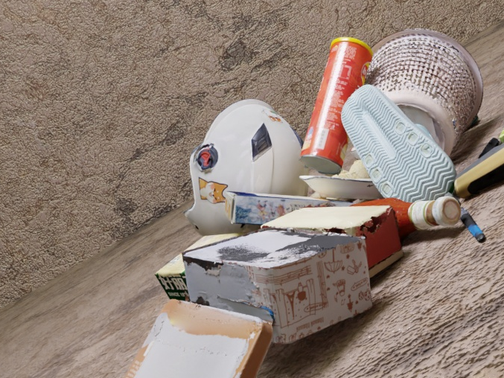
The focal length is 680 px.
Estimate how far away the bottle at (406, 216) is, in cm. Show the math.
Opposite edges: (351, 204), (457, 200)
Real span across the view ≈ 13.3 cm
Span in pixels = sqrt((457 - 351)^2 + (204 - 200)^2) = 106 px
Distance = focal length * real span / span in pixels = 680 * 13.3 / 106 = 85.3 cm
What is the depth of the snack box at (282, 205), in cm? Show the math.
Opposite edges: (223, 195), (350, 203)
Real span across the view ≈ 19.6 cm
Span in pixels = sqrt((350 - 223)^2 + (203 - 195)^2) = 127 px
Distance = focal length * real span / span in pixels = 680 * 19.6 / 127 = 104.9 cm
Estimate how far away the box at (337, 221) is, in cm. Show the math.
Opposite edges: (261, 228), (398, 228)
Real span across the view ≈ 16.5 cm
Span in pixels = 398 - 261 = 137 px
Distance = focal length * real span / span in pixels = 680 * 16.5 / 137 = 81.9 cm
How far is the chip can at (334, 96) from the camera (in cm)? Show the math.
Opposite edges: (355, 38), (318, 172)
Real span across the view ≈ 22.1 cm
Span in pixels = sqrt((355 - 318)^2 + (172 - 38)^2) = 139 px
Distance = focal length * real span / span in pixels = 680 * 22.1 / 139 = 108.1 cm
